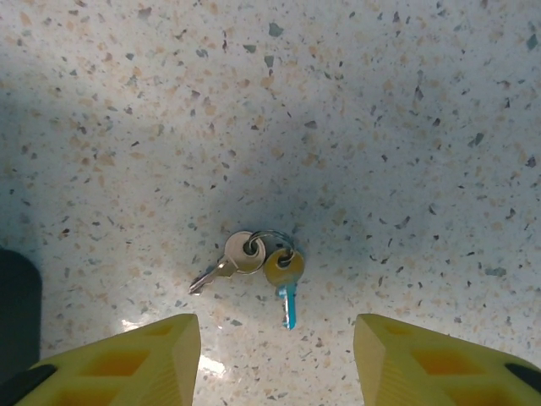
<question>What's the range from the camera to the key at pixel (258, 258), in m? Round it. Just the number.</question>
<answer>0.11</answer>
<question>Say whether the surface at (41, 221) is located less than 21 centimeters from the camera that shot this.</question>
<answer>yes</answer>
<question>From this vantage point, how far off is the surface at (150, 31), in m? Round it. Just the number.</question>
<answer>0.10</answer>
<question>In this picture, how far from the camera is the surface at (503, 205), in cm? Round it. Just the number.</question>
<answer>11</answer>
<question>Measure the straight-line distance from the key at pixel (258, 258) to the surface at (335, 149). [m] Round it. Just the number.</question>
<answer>0.04</answer>
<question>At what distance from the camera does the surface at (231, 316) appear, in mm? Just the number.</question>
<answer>116</answer>
